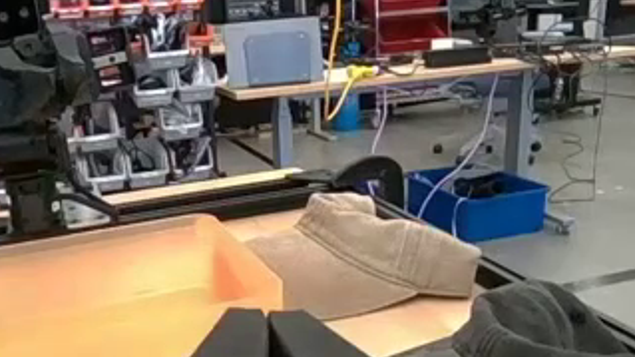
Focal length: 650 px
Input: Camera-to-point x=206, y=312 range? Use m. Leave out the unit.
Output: 0.40
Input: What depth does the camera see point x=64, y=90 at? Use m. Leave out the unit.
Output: 0.50
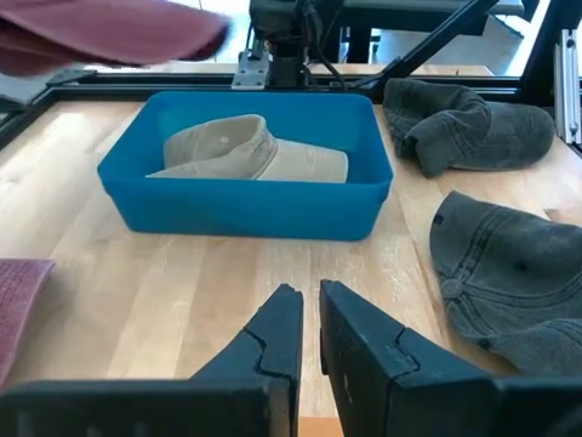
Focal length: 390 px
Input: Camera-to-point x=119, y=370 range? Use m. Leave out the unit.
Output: 0.26
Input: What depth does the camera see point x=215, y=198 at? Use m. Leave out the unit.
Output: 0.33
